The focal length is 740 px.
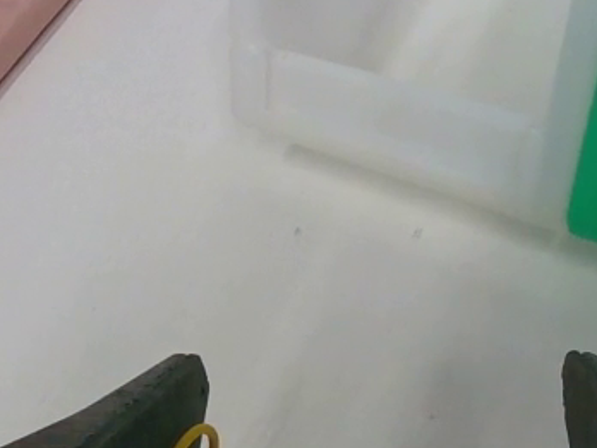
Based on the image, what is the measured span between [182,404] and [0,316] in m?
0.186

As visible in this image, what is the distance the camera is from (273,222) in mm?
269

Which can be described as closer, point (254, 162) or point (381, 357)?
point (381, 357)

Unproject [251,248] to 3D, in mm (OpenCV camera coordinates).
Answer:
(-16, 9, 267)

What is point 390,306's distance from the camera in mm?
236

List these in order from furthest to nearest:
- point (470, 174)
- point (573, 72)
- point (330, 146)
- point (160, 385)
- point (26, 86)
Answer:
point (26, 86), point (330, 146), point (470, 174), point (573, 72), point (160, 385)

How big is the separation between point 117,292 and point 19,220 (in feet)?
0.212

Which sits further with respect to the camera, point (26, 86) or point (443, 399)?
point (26, 86)

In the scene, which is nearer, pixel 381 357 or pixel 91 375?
pixel 381 357

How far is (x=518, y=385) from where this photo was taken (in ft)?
0.681

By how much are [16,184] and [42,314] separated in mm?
68

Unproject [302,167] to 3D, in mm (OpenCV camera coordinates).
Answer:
(3, -20, 277)

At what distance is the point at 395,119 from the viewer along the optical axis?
0.224m

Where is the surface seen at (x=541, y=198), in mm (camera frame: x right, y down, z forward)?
(67, -7, 198)

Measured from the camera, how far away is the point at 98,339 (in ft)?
0.893

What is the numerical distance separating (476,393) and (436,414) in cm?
1.3

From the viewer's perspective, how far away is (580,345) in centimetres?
20.6

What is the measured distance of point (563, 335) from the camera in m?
0.210

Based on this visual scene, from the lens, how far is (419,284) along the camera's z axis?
236 mm

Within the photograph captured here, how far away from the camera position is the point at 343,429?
0.221 meters

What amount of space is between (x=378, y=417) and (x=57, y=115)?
0.204 metres

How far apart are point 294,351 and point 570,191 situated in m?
0.101

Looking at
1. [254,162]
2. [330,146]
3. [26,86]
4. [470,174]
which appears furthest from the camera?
[26,86]
